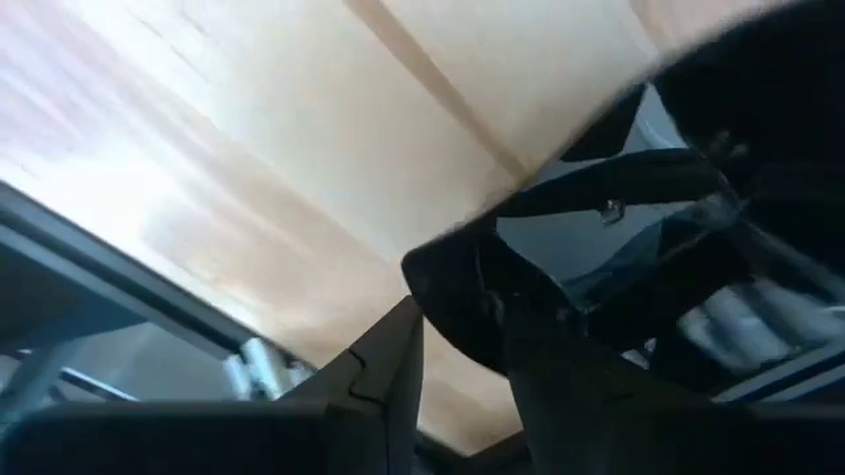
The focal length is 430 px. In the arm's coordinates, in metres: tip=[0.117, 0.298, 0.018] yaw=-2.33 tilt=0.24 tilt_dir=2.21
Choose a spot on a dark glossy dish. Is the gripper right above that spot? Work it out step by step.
Dark glossy dish: pixel (462, 298)
Spot straight below the gripper: (464, 273)
Offset right in the image: about 0.000 m
Offset up in the image: about -0.007 m
Image right, in the arm's axes = (cos(yaw), sin(yaw)) = (cos(-2.33), sin(-2.33)) = (-0.688, -0.725)
Image up, in the arm's axes = (-sin(yaw), cos(yaw)) = (0.725, -0.688)
Move = offset right * image right + offset up * image up = 0.000 * (-0.688, -0.725) + (-0.007) * (0.725, -0.688) = (-0.005, 0.005) m
Goal = tip + move = (0.117, 0.298) + (-0.005, 0.005) = (0.112, 0.303) m
Distance to move = sqrt((-0.005)^2 + 0.005^2) = 0.007 m
Lined up (within 0.02 m)? 0.007 < 0.02, so yes
